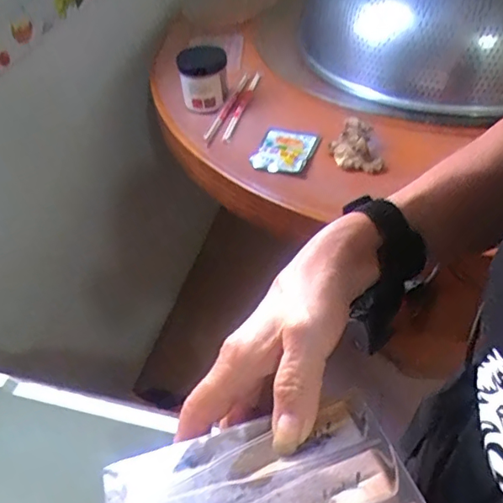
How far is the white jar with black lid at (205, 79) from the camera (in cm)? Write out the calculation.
Edges: (201, 45), (201, 113)
Physical size ≈ 12.1 cm
Size in the image = 113 - 45 = 68 px
Focal length ≈ 530 px
Distance = focal length × physical size / size in the image = 530 × 12.1 / 68 = 94.3 cm
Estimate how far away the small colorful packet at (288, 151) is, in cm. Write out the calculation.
Edges: (252, 153), (314, 153)
Physical size ≈ 9.7 cm
Size in the image = 314 - 252 = 62 px
Distance = focal length × physical size / size in the image = 530 × 9.7 / 62 = 82.9 cm
